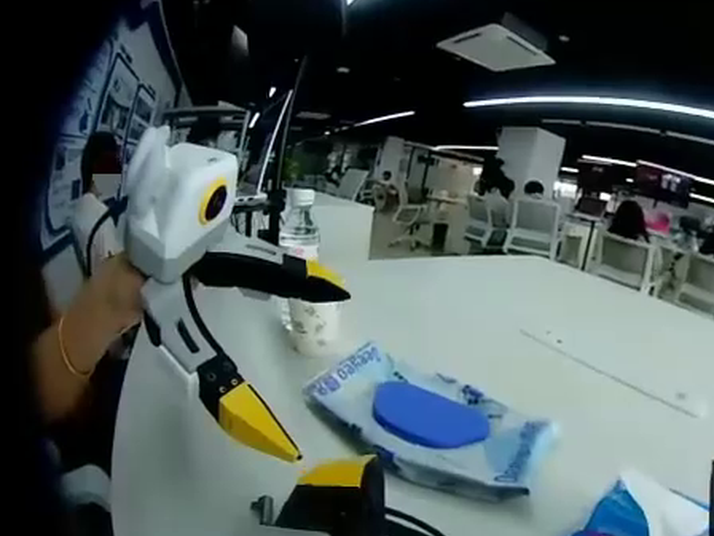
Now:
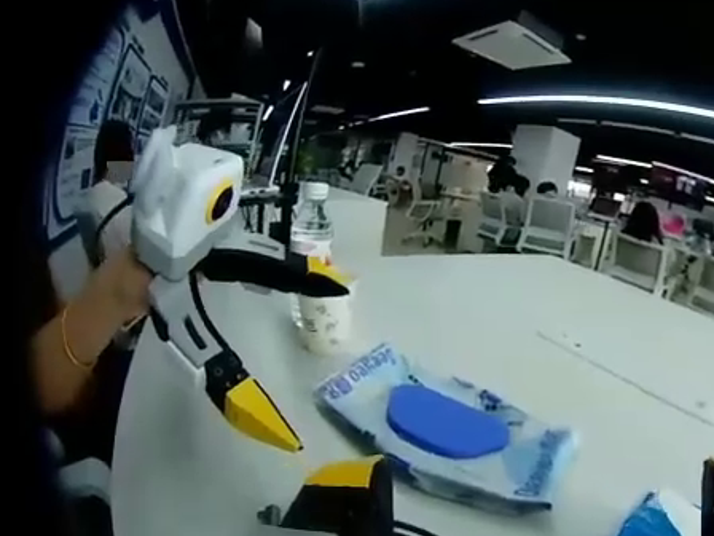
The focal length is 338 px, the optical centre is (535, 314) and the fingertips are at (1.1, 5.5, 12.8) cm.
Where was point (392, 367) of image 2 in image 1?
[378, 365]
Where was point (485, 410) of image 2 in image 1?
[467, 404]
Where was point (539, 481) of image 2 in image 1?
[518, 469]
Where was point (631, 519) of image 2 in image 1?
[604, 501]
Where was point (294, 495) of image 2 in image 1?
[287, 495]
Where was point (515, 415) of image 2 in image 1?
[495, 408]
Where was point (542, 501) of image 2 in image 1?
[520, 487]
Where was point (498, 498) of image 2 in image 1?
[478, 485]
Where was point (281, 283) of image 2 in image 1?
[280, 288]
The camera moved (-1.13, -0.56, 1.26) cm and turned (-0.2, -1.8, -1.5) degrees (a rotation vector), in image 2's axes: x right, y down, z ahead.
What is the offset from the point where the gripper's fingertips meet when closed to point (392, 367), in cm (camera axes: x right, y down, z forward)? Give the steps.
Match in image 1: (378, 365)
Lens distortion: too large to triangulate
Depth ≈ 30.9 cm
Right of the camera ≈ -14.0 cm
Down from the camera ≈ 5.2 cm
Offset = (right, down, depth) − fingertips = (-14.0, 5.2, 30.9) − (1.1, 5.5, 12.8) = (-15.1, -0.3, 18.1) cm
If I closed now, would that point be between the fingertips? no
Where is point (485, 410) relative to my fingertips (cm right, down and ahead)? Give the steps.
Match in image 1: (467, 404)
Lens distortion: small
Without the rotation = (467, 404) rotated by (0.2, 1.8, 1.5) degrees = (476, 401)
Parallax in x = 476 − 485 = -9 px, too small to triangulate
Depth ≈ 30.1 cm
Right of the camera ≈ -4.6 cm
Down from the camera ≈ 8.8 cm
Offset = (right, down, depth) − fingertips = (-4.6, 8.8, 30.1) − (1.1, 5.5, 12.8) = (-5.7, 3.3, 17.3) cm
If I closed now, would that point be between the fingertips? no
